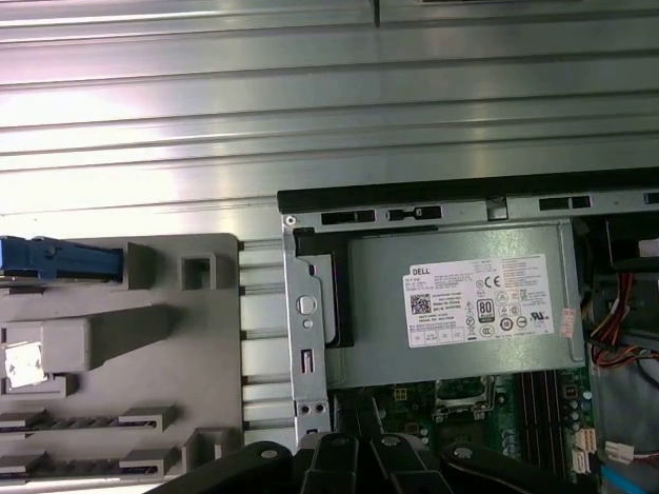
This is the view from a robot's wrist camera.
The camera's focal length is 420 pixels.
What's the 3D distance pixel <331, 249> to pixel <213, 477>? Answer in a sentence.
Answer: I get 5.0 in.
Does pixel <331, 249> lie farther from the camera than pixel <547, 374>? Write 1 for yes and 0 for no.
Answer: 0
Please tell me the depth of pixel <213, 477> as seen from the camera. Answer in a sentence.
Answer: It's 3.6 in away.
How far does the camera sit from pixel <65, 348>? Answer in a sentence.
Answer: Its depth is about 8.7 in.
